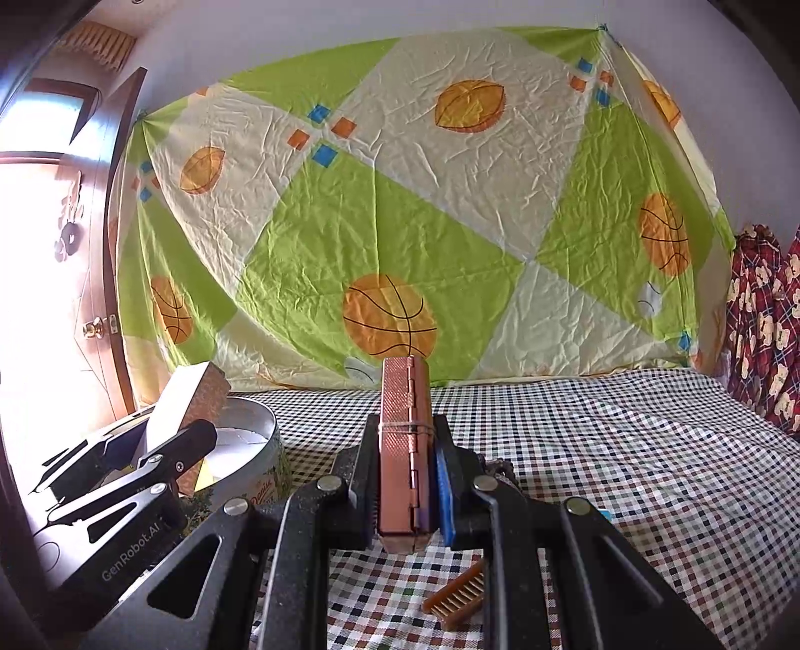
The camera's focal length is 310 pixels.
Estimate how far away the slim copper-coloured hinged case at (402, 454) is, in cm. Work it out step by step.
True span ≈ 1.7 cm
Edge pixels: (379, 454), (431, 454)
Span in the image = 431 − 379 = 52 px
Depth = focal length × true span ÷ span in the image = 310 × 1.7 ÷ 52 = 10.1 cm
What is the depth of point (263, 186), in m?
0.479
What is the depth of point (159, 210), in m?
0.521
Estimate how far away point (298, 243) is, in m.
0.493
